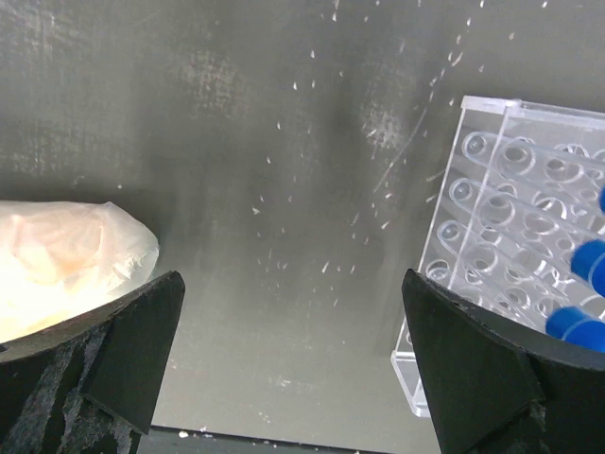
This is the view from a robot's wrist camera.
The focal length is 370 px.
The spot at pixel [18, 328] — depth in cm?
13.2 cm
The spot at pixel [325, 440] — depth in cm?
21.5 cm
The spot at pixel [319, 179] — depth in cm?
15.4 cm
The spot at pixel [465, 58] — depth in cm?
14.0 cm
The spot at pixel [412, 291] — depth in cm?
14.1 cm
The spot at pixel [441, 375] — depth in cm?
11.2 cm
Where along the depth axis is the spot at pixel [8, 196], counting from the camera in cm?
14.6 cm
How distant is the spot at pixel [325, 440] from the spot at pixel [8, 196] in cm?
20.1 cm
